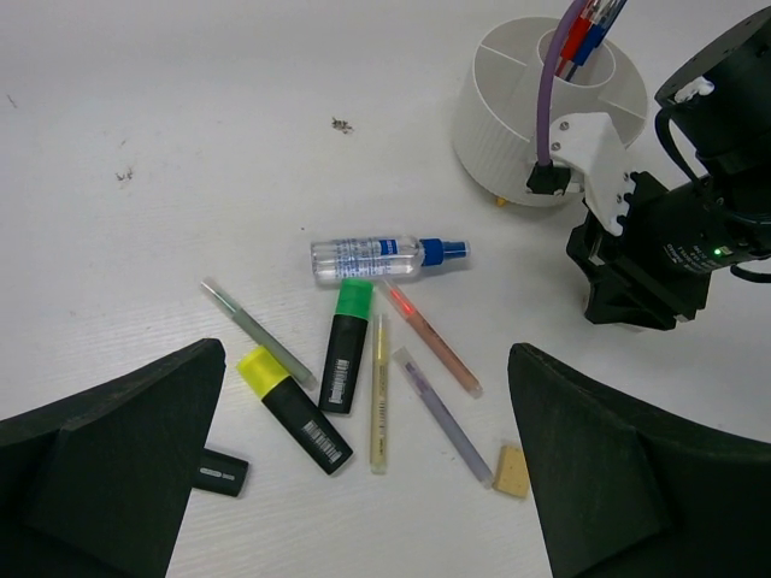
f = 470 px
the green-capped highlighter seen at <354, 300> est. width: 25 millimeters
camera-to-beige eraser distance: 337 millimeters
true length of the green-capped highlighter seen at <354, 300>: 104 millimeters
